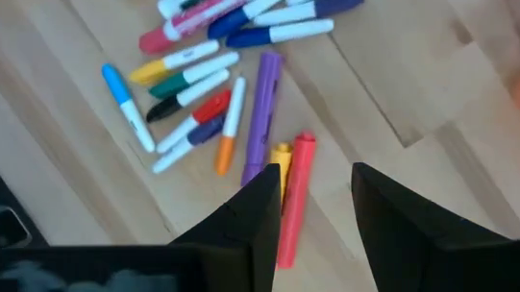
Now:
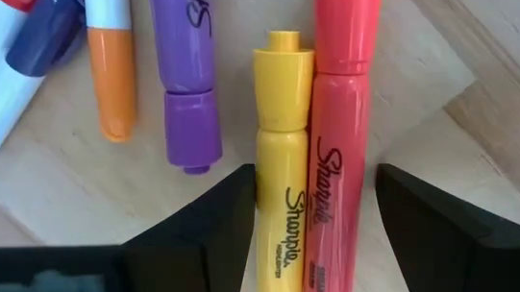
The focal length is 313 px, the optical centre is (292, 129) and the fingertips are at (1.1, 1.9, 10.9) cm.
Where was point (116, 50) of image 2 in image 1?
[229, 144]
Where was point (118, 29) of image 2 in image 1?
[232, 137]
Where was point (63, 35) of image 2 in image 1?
[210, 134]
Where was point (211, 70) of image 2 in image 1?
[264, 157]
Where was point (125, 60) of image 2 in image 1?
[231, 147]
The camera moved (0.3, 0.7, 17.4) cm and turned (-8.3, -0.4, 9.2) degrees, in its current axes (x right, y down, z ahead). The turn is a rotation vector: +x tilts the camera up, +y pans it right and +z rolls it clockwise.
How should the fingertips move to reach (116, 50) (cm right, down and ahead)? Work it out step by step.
Match in image 1: (229, 144)
Lens distortion: small
With the camera's turn undone = (229, 144) rotated by (8.3, 0.4, -9.2) degrees = (231, 108)
Shift in x = 231 - 116 = 115 px
Pixels from centre = 231 - 292 = -61 px
Depth = (focal length * move right - pixels from centre * move ahead) / shift = (313 * 0.3 - (-61) * 17.4) / 115 = (93.9 - (-1061.4)) / 115 = 1155.3 / 115 = 10.0 cm
Right of the camera = (x - centre x) * depth / focal length = (116 - 292) * 10.0 / 313 = -5.6 cm
Down from the camera = (y - centre y) * depth / focal length = (50 - 129) * 10.0 / 313 = -2.5 cm
From the fingertips = (right, down, depth) - fingertips = (-5.6, -2.5, 10.0) - (1.1, 1.9, 10.9) = (-6.7, -4.4, -0.9) cm
Would the fingertips close on that exact spot? no
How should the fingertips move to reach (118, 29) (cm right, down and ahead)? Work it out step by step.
Match in image 1: (232, 137)
Lens distortion: small
With the camera's turn undone = (232, 137) rotated by (8.3, 0.4, -9.2) degrees = (232, 101)
Shift in x = 232 - 118 = 114 px
Pixels from centre = 232 - 292 = -60 px
Depth = (focal length * move right - pixels from centre * move ahead) / shift = (313 * 0.3 - (-60) * 17.4) / 114 = (93.9 - (-1044)) / 114 = 1137.9 / 114 = 10.0 cm
Right of the camera = (x - centre x) * depth / focal length = (118 - 292) * 10.0 / 313 = -5.6 cm
Down from the camera = (y - centre y) * depth / focal length = (29 - 129) * 10.0 / 313 = -3.2 cm
From the fingertips = (right, down, depth) - fingertips = (-5.6, -3.2, 10.0) - (1.1, 1.9, 10.9) = (-6.7, -5.1, -0.9) cm
Would the fingertips close on that exact spot? no
